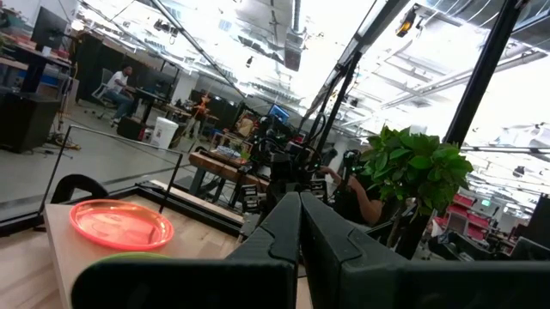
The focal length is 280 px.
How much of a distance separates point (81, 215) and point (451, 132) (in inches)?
32.90

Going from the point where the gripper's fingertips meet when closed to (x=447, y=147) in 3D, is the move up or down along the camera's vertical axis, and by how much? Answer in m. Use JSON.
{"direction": "up", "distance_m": 0.037}

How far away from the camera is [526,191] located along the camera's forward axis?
178.53 inches

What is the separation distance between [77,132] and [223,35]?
301.3cm

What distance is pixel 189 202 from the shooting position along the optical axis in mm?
805

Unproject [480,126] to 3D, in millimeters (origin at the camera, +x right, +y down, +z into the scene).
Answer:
(3499, -516, 4717)

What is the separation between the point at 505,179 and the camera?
182.90 inches

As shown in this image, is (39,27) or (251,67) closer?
(39,27)

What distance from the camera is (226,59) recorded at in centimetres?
536.6

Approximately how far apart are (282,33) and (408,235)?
4867 millimetres

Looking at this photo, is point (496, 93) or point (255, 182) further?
point (496, 93)

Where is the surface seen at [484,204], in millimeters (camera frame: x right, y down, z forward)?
(3568, 828, 4730)

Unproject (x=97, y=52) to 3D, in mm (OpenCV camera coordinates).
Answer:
(-3303, -1917, 5071)

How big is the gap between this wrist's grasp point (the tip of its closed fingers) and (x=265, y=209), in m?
0.533

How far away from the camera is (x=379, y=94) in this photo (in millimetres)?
5033

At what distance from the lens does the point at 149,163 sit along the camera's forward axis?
4212mm

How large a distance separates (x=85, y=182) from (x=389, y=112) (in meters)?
5.249

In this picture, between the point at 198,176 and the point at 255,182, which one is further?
the point at 198,176

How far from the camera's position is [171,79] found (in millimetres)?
5390

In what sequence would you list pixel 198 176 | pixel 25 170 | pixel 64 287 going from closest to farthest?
pixel 64 287 < pixel 198 176 < pixel 25 170

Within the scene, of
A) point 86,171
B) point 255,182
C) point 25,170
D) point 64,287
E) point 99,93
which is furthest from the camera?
point 99,93

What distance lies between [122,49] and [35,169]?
3391mm

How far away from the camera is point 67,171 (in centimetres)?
282.5

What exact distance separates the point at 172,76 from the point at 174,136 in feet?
3.778

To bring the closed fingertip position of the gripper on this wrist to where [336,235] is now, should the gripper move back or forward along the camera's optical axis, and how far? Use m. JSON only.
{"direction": "back", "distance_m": 0.040}

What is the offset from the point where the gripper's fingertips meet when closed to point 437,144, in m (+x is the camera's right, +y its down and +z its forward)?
(0.309, -0.043, 0.438)

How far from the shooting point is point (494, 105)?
4006mm
